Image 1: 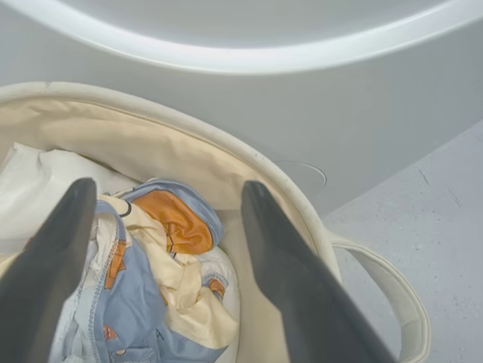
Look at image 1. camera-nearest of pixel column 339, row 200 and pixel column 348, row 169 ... pixel column 348, row 169
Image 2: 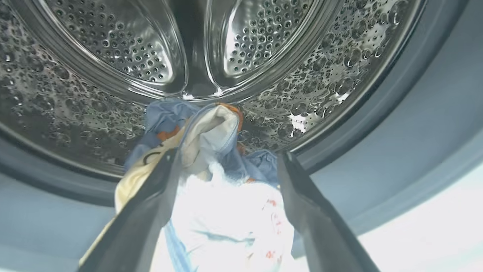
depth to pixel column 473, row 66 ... 93 mm
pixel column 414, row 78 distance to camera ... 121 mm
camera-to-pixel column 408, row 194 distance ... 134 mm
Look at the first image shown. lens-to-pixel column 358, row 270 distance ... 580 mm
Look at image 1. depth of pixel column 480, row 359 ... 600 mm
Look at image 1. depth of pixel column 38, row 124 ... 308 mm
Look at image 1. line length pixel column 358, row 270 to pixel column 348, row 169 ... 202 mm
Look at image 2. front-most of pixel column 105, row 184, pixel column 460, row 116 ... pixel column 460, row 116
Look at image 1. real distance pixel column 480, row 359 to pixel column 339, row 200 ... 321 mm
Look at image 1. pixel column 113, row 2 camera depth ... 254 mm
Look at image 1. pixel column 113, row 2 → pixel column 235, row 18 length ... 93 mm
